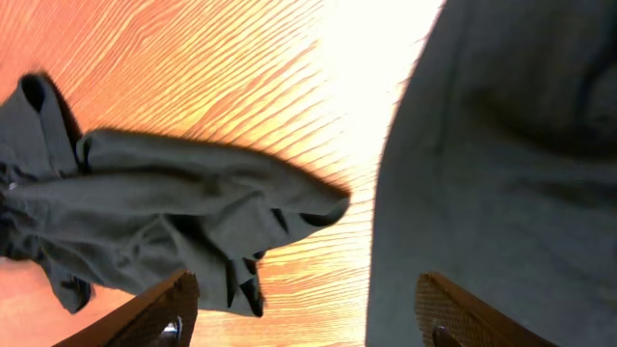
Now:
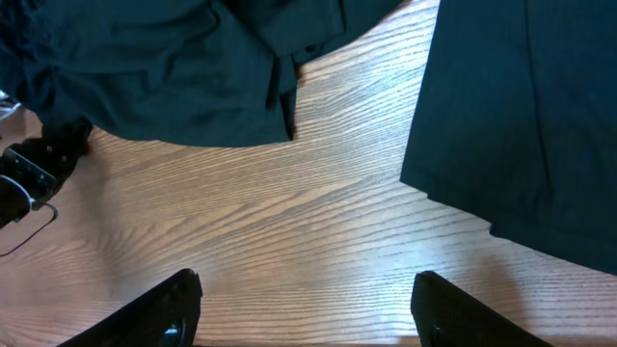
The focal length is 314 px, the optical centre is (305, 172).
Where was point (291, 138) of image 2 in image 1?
[260, 311]
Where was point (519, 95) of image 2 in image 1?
hidden
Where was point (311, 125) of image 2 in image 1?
[277, 298]
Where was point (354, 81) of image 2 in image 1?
[307, 270]
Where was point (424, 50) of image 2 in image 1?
[366, 254]
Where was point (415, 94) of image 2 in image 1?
[366, 288]
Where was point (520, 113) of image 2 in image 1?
hidden
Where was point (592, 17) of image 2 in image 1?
[516, 257]
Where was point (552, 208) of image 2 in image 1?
out of view
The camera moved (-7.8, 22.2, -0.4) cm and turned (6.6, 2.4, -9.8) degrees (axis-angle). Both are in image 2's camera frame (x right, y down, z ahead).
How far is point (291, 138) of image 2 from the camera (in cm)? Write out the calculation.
Match in image 1: (260, 311)
Lens distortion: small
With the camera's turn undone = (260, 311) rotated by (-6.6, -2.4, 9.8) degrees = (216, 346)
Parallax in y = 346 - 138 = 208 px
Pixels from centre = 346 - 172 = 174 px
Depth = (focal length × move down - pixels from centre × move ahead) / parallax = (314 × 22.2 - 174 × (-0.4)) / 208 = (6970.8 - (-69.6)) / 208 = 7040.4 / 208 = 33.8 cm
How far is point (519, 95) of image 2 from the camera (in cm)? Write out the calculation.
Match in image 1: hidden, so can't triangulate
Depth ≈ 25.2 cm
